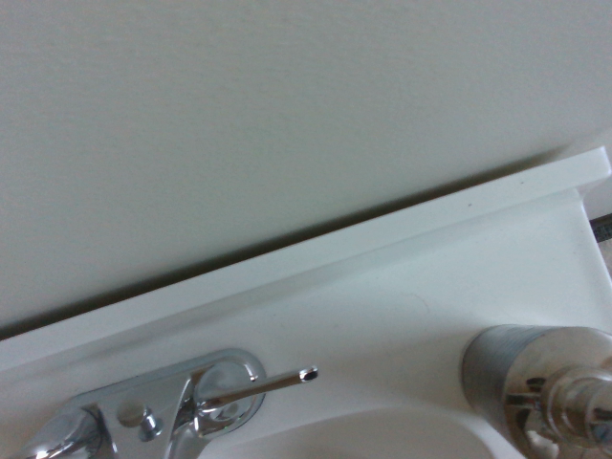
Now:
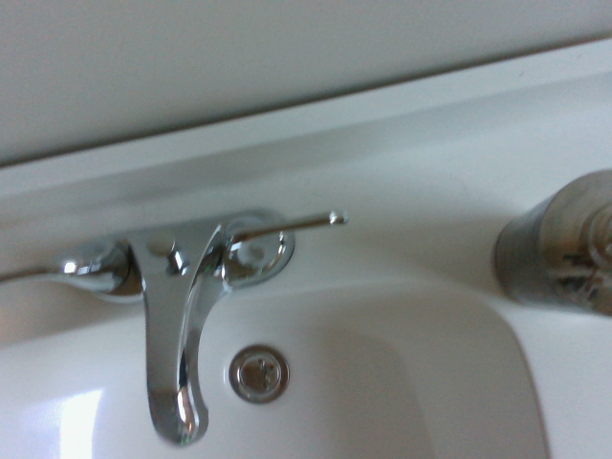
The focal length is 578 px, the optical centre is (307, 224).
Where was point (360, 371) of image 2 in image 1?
out of view
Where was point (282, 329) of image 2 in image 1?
out of view
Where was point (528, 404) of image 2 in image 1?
out of view
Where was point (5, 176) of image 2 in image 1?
out of view
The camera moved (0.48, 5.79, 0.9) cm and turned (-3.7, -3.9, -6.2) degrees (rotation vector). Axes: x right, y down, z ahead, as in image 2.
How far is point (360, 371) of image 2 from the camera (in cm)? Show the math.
Same point in image 1: out of view, so can't triangulate
Depth by eye ≈ 36.4 cm
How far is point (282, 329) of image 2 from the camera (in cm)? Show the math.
Same point in image 1: out of view, so can't triangulate
Depth by eye ≈ 36.9 cm
